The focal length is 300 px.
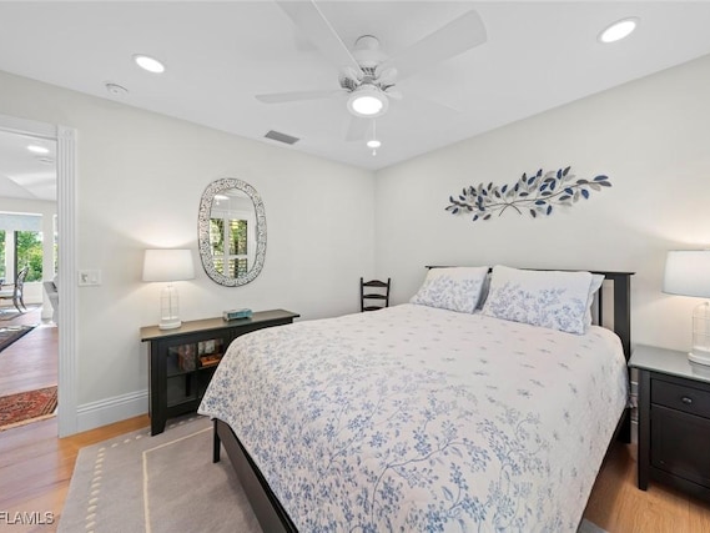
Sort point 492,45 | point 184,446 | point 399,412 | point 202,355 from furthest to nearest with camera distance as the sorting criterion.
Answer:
point 202,355 > point 184,446 > point 492,45 > point 399,412

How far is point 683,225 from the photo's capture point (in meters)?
1.93

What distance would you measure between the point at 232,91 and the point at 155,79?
51cm

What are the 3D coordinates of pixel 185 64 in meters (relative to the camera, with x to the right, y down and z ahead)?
(-1.11, -1.34, 2.04)

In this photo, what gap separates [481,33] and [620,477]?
8.58 ft

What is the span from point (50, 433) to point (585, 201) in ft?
15.0

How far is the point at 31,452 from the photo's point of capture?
219 cm

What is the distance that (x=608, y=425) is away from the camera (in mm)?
1542

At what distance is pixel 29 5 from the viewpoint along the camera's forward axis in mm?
1619

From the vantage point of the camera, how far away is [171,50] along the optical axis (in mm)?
1913

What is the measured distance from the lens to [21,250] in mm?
7843

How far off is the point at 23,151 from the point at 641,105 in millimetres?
6326

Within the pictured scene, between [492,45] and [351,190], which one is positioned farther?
[351,190]

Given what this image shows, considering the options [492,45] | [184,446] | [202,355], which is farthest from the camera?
[202,355]

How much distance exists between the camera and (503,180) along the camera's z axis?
2.87 m

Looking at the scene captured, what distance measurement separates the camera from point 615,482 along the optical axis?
5.76ft

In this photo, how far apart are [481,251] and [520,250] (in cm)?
40

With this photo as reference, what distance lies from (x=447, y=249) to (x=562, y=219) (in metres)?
1.17

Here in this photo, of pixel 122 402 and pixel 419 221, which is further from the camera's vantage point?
pixel 419 221

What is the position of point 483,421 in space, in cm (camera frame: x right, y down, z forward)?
(41, 49, 93)

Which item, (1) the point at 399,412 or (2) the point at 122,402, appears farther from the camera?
(2) the point at 122,402

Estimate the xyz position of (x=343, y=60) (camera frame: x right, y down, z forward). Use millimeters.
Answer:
(-50, -1041, 1524)

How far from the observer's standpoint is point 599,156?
7.48ft
